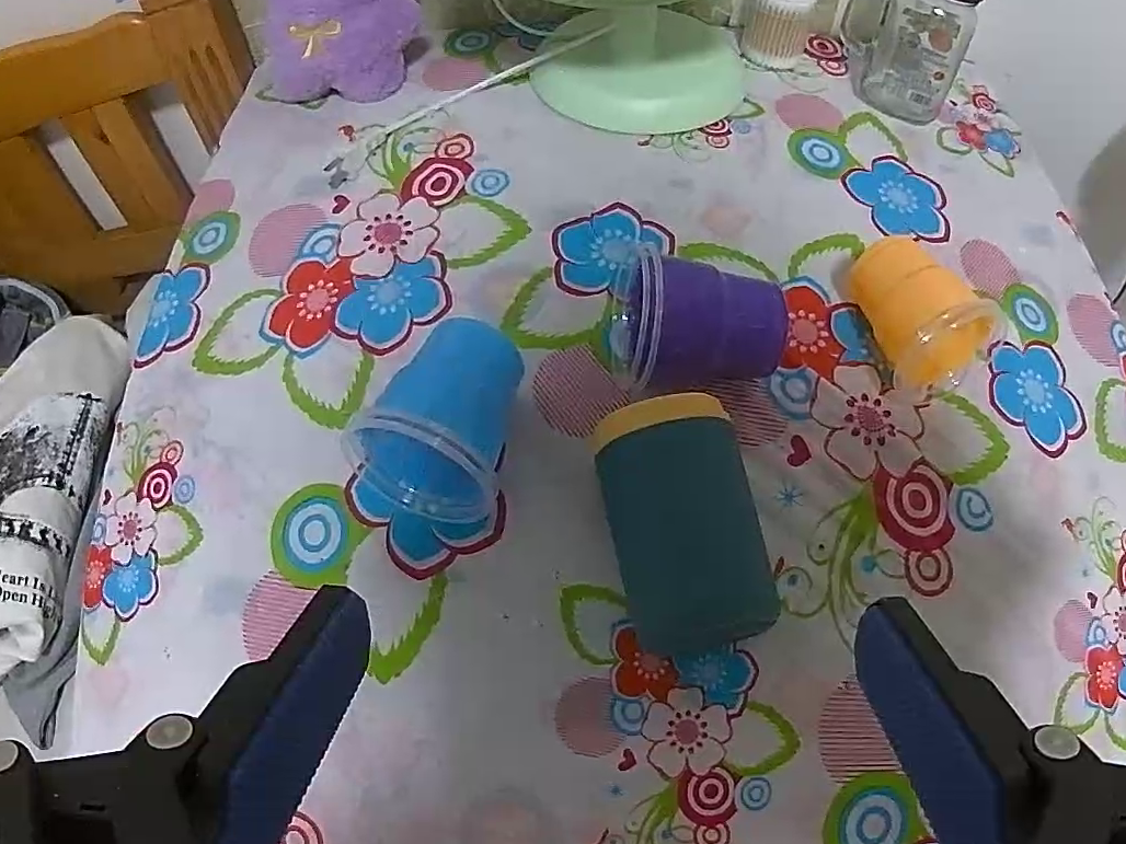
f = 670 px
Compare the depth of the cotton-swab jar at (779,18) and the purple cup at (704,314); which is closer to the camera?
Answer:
the purple cup
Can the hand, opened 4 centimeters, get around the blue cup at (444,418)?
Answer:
no
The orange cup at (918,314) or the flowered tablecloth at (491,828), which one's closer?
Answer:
the flowered tablecloth
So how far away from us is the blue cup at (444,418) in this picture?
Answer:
approx. 28.6 centimeters
